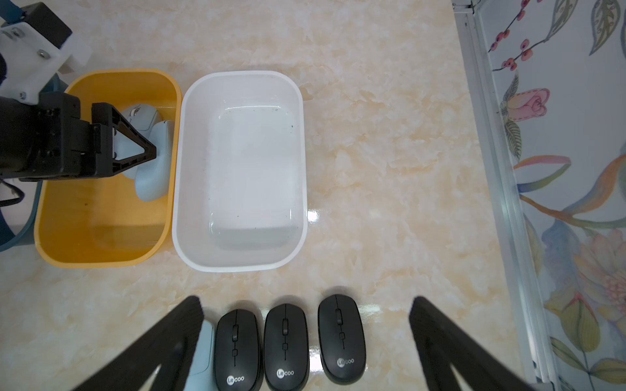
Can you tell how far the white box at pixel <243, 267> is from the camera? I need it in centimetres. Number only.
25.3
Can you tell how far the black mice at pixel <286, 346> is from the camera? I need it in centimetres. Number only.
27.1
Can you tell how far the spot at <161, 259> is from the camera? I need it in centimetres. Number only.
31.8
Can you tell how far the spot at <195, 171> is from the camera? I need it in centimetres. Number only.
31.0
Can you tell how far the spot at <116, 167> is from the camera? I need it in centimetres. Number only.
22.2
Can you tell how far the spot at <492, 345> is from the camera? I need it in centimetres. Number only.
29.8
